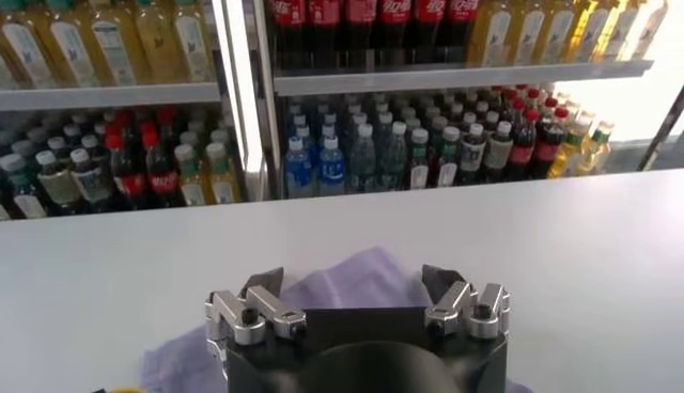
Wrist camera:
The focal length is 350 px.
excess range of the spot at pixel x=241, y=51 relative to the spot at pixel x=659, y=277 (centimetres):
37.3
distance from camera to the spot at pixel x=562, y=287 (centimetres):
20.8
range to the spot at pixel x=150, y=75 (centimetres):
71.2
